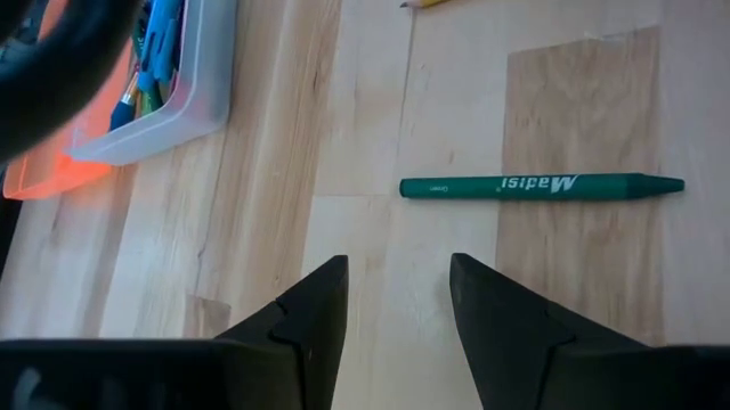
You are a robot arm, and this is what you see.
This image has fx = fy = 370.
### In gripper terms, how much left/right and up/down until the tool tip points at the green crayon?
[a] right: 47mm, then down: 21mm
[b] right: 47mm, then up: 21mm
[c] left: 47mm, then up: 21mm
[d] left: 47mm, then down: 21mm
[b] right: 47mm, then up: 21mm

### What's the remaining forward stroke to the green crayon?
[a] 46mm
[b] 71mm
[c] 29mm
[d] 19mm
[d] 19mm

